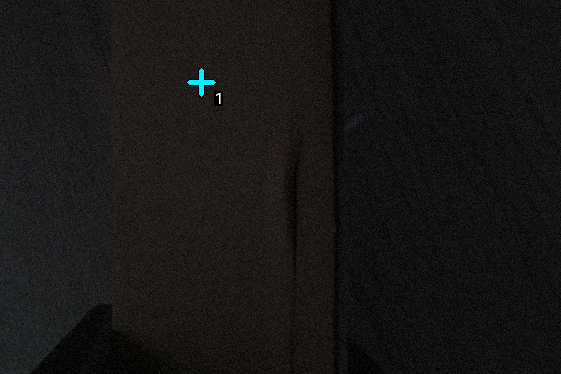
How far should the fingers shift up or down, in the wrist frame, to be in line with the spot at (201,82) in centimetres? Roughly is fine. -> 4 up
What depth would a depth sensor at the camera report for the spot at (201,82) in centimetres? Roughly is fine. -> 8
